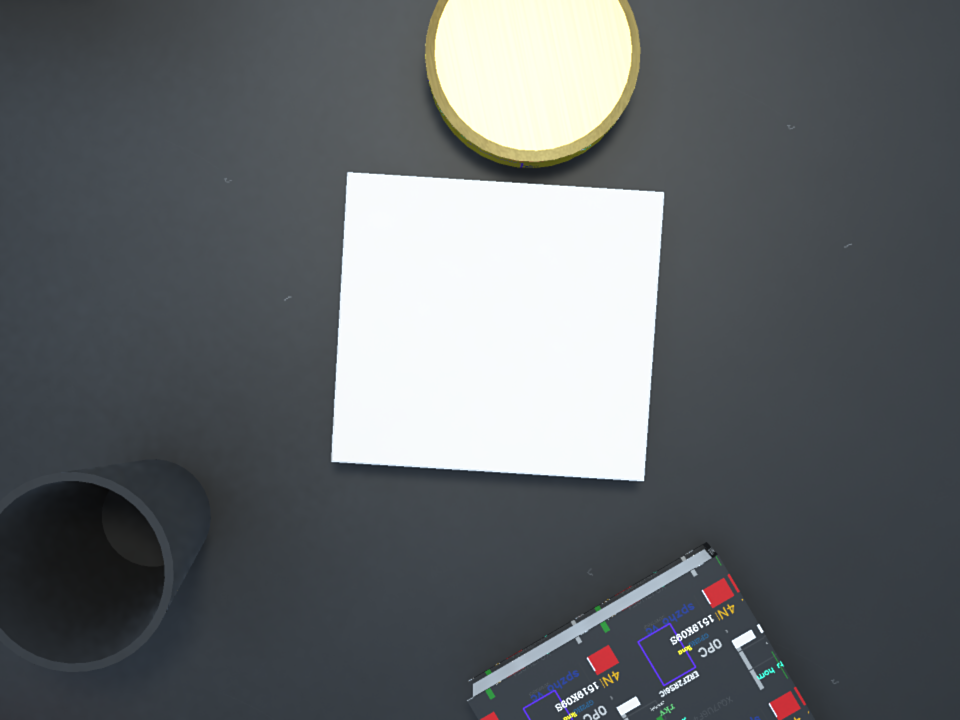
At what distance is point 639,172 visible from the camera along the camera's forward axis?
53.1cm

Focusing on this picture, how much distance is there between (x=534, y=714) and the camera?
20.38 inches

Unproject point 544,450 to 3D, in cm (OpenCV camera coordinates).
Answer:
(2.6, 3.6, 50.8)

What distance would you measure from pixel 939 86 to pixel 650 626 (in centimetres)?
25.6

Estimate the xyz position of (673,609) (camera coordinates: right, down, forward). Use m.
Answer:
(0.079, 0.102, 0.515)

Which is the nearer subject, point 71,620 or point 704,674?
point 71,620

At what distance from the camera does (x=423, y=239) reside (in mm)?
503

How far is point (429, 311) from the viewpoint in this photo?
505mm

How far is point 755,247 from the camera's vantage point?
533mm

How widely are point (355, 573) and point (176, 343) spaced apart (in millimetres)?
124

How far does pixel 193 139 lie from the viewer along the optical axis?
531 mm

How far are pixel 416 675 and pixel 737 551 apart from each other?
14.8 cm

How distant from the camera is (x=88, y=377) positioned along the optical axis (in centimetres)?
53.6

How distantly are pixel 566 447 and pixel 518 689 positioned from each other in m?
0.102

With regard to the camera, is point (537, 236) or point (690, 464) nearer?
point (537, 236)

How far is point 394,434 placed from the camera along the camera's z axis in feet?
1.666

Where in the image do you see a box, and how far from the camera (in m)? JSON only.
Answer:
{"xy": [496, 326], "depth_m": 0.505}

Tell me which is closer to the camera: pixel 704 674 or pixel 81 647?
pixel 81 647
